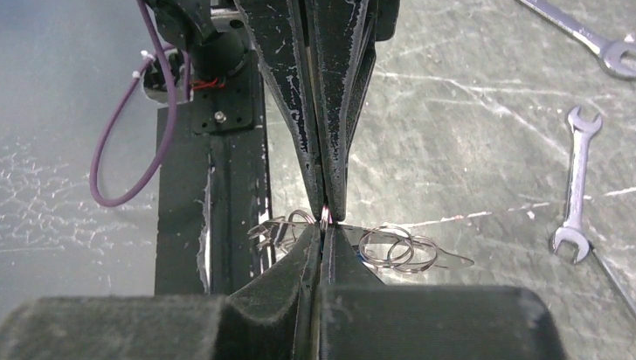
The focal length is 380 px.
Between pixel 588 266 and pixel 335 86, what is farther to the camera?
pixel 588 266

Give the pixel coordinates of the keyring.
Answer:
(394,248)

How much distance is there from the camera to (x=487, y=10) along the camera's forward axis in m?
0.46

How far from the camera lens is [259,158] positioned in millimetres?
423

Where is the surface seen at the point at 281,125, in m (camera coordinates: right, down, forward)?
(-0.041, -0.062, 0.437)

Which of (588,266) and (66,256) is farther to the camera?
(66,256)

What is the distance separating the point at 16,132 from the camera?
0.48m

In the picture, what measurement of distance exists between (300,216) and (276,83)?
276 mm

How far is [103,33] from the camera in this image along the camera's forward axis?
0.53m

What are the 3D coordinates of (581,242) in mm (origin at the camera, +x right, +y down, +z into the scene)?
(244, 58, 333)

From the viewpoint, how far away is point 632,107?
0.38m

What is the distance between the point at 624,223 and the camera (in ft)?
1.11

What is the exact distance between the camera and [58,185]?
44.3cm

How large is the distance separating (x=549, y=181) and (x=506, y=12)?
0.23 m

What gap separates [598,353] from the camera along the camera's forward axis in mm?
302

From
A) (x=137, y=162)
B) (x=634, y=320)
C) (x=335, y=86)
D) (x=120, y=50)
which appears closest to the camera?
(x=335, y=86)

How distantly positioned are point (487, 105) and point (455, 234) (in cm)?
15.5

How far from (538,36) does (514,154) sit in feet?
0.54
